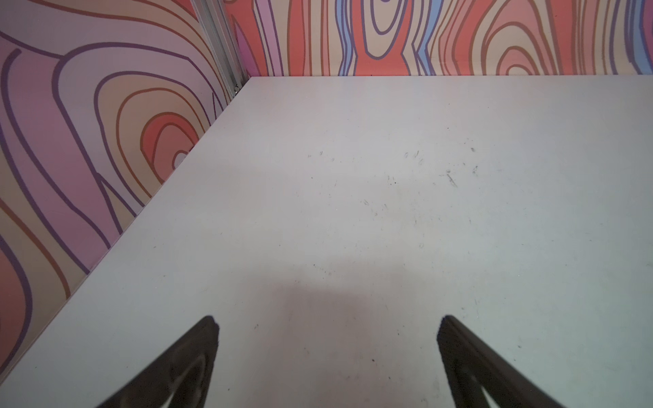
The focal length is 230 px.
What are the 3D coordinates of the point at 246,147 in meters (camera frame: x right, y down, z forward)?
(-0.102, -0.062, 0.287)

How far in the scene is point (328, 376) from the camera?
0.139m

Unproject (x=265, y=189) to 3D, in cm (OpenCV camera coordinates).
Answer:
(-6.6, -1.0, 24.0)

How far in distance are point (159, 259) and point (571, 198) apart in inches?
14.24

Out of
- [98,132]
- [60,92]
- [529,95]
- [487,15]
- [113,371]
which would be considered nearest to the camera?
[113,371]

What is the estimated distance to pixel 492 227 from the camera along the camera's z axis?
188 millimetres

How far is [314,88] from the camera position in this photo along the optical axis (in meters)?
0.365

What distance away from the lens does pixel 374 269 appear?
17.6 cm

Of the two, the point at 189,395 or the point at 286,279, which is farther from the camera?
the point at 286,279

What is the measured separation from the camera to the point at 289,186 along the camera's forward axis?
9.38 inches

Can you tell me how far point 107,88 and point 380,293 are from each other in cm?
35.1

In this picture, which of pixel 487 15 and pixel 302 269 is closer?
pixel 302 269

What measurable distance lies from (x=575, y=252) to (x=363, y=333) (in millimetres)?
167

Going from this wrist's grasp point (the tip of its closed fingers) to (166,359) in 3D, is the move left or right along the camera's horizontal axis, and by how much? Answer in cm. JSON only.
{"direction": "left", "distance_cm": 4.4}

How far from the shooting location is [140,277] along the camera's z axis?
0.192m

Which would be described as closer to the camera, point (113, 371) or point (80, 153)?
point (113, 371)

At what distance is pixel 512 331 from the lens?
0.143 m

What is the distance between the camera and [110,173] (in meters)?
0.267

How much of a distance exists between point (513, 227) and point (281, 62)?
42.5cm

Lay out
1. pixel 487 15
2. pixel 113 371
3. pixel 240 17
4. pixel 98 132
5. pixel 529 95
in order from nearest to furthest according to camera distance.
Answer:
pixel 113 371, pixel 98 132, pixel 529 95, pixel 487 15, pixel 240 17

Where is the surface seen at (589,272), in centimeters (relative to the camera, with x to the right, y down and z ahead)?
(18.3, 4.7, 16.0)

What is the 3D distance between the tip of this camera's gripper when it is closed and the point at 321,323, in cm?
6.9

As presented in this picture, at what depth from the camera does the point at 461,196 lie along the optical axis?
0.210 m

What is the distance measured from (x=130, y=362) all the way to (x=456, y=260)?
240mm

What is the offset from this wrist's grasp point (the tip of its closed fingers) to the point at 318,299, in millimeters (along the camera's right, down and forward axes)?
(-6, 17, 73)

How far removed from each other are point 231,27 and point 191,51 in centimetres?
8.7

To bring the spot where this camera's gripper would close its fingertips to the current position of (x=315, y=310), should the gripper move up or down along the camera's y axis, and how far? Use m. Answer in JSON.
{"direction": "down", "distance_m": 0.022}
